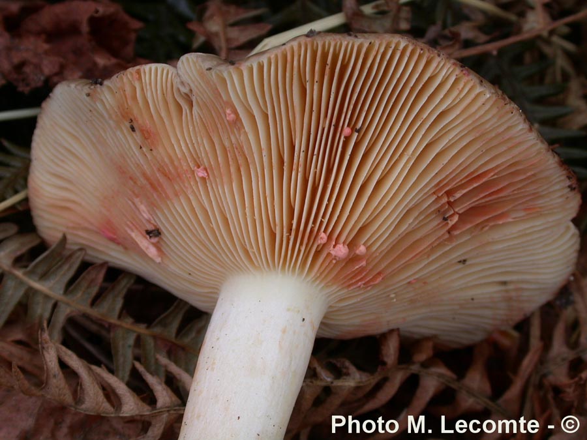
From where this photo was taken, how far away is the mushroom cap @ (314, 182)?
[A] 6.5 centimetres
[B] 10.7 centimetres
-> B
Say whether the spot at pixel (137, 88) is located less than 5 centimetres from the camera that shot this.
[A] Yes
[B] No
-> B
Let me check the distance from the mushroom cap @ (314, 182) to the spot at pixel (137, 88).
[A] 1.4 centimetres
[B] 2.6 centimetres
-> B
